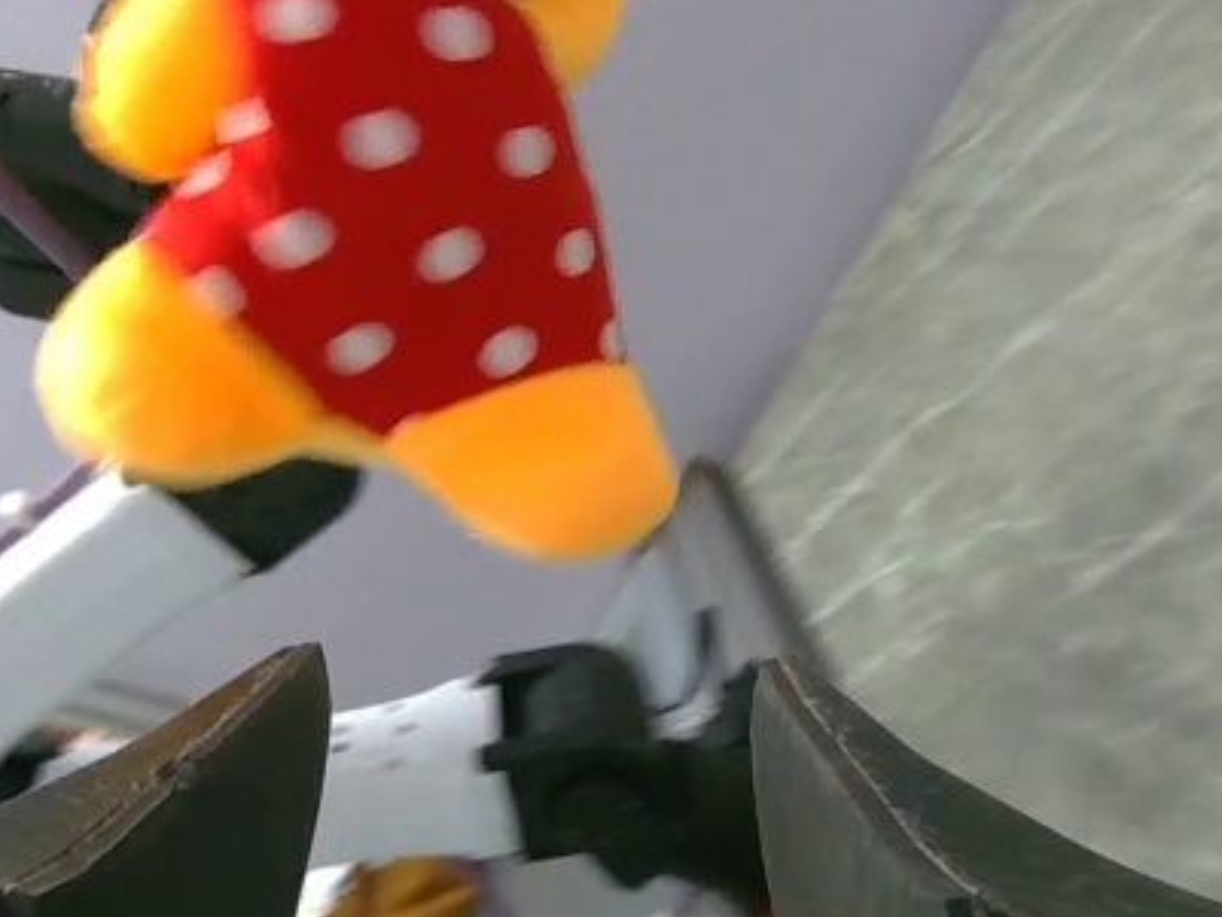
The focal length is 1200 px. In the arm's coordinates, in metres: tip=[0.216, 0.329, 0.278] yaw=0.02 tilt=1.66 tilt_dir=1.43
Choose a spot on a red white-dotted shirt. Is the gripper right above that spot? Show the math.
Red white-dotted shirt: at (388, 214)
Spot straight below the gripper: right of the image
Gap right in the image: about 0.023 m, after correcting for the viewing angle (in raw pixels, the point is left of the landing spot)
Gap up in the image: about 0.052 m
Image right, in the arm's axes = (cos(yaw), sin(yaw)) = (cos(0.02), sin(0.02)) = (1.000, 0.020)
Image up, in the arm's axes = (-sin(yaw), cos(yaw)) = (-0.020, 1.000)
Move = gap right * image right + gap up * image up = 0.023 * (1.000, 0.020) + 0.052 * (-0.020, 1.000) = (0.022, 0.052) m
Target = tip + move = (0.216, 0.329) + (0.022, 0.052) = (0.238, 0.381) m
Length of the move = sqrt(0.022^2 + 0.052^2) = 0.056 m
Lined up (within 0.02 m)? 0.056 >= 0.02, so no
